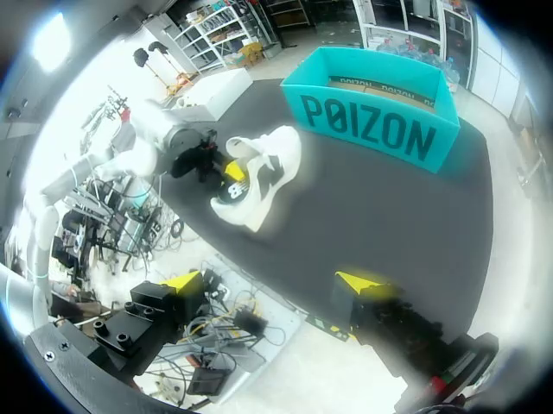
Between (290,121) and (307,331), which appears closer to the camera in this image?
(290,121)

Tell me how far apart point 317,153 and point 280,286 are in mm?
326

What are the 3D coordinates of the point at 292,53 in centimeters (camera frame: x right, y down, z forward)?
(39.8, -279.2, 237.6)

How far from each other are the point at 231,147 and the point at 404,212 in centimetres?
38.8

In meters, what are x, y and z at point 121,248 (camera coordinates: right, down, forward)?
(-1.747, 0.468, 1.576)

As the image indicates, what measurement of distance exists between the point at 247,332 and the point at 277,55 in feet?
13.06

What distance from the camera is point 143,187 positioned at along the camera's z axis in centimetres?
212.1

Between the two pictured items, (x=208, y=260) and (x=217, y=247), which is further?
(x=208, y=260)

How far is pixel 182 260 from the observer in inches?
58.16

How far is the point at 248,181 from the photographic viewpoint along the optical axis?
0.37 m

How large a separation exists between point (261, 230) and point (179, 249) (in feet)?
4.72

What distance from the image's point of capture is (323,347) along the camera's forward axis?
82.4 centimetres

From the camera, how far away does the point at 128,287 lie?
1.68 metres

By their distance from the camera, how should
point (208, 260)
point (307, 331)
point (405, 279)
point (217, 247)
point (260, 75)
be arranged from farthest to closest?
point (260, 75), point (208, 260), point (307, 331), point (217, 247), point (405, 279)

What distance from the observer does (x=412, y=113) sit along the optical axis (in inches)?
8.64

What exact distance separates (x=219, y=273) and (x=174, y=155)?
3.303ft

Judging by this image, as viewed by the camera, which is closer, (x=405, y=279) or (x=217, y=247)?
(x=405, y=279)

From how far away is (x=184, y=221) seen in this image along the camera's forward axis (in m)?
0.53

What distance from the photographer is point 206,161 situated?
0.37 m

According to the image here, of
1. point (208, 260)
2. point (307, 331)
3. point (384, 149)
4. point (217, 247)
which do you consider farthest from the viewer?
point (208, 260)

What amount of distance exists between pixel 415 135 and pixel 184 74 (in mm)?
5668

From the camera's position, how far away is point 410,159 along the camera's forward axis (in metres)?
0.32

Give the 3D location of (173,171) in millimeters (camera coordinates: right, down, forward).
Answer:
(-195, -76, 324)
